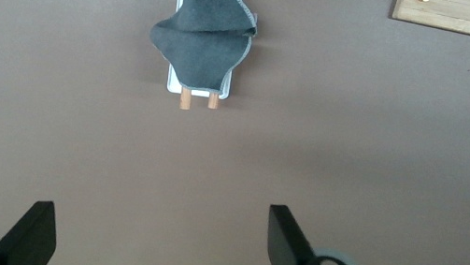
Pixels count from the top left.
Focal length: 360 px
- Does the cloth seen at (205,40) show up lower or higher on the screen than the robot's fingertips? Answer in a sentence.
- The cloth seen at (205,40) is higher in the photo.
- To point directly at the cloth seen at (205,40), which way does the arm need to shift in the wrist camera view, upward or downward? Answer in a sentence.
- In the wrist camera frame, the gripper points at the cloth by going up.
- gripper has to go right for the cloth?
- Yes.
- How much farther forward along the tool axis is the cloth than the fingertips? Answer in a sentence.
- For the fingertips to be even with the cloth, the arm must advance 13.3 inches.
